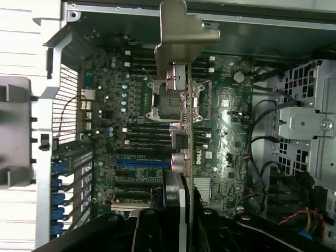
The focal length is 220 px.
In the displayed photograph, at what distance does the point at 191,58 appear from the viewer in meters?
0.12

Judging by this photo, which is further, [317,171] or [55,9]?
[317,171]

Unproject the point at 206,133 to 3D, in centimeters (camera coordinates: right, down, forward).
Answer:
(7.0, 1.4, 39.6)

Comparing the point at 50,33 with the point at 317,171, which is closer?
the point at 50,33

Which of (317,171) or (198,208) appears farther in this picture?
(317,171)

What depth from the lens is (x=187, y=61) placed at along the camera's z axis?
4.72 inches

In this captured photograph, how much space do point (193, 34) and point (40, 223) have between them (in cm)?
26.7

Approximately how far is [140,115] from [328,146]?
304 mm

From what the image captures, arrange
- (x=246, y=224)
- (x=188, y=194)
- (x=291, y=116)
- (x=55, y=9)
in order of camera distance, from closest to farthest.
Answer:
(x=246, y=224) < (x=188, y=194) < (x=55, y=9) < (x=291, y=116)

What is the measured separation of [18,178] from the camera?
38.5cm

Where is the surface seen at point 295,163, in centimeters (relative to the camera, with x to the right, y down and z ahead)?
(21.6, 6.3, 36.2)

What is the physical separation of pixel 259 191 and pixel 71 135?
13.55 inches

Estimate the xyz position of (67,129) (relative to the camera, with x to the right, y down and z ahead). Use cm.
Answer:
(-15.1, 0.5, 32.4)

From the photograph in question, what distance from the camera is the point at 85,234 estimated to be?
0.280 ft

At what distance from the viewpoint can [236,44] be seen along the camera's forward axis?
0.34m

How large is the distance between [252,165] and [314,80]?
17.4 cm

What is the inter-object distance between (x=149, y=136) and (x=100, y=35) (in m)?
0.18

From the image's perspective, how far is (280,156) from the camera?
408 mm

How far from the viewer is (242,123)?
400 mm

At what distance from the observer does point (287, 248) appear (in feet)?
0.27

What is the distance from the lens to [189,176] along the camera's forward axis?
12.9 cm

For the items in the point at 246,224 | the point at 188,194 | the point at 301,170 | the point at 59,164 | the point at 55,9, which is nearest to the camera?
the point at 246,224

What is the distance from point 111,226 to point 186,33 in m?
0.09
